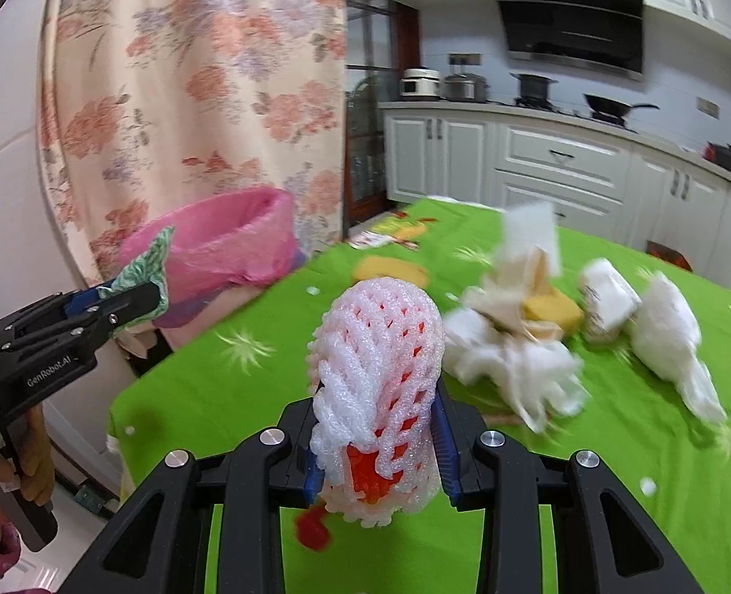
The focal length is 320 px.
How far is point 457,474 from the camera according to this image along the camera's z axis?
6.6 centimetres

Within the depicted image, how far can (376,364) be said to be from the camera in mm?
97

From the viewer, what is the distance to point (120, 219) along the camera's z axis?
40.0 centimetres

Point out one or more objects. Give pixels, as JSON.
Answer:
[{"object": "foam fruit net", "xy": [378, 388]}]

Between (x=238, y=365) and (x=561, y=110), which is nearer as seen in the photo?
(x=238, y=365)

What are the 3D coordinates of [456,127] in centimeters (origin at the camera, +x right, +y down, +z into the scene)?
(50.7, -97.0, 158.4)

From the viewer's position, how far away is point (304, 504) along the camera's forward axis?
6.5 centimetres

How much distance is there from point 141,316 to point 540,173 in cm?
175.0

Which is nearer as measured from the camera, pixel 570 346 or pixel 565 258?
pixel 570 346

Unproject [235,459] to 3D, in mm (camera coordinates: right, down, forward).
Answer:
(-32, 40, 67)

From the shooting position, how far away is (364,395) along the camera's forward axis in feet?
0.297

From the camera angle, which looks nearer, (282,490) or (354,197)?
(282,490)

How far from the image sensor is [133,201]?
403 mm

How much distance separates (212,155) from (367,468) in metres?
0.590

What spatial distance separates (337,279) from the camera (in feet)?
1.159

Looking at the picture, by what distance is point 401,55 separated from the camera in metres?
1.884

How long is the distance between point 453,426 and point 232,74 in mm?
635

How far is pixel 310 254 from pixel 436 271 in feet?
1.618
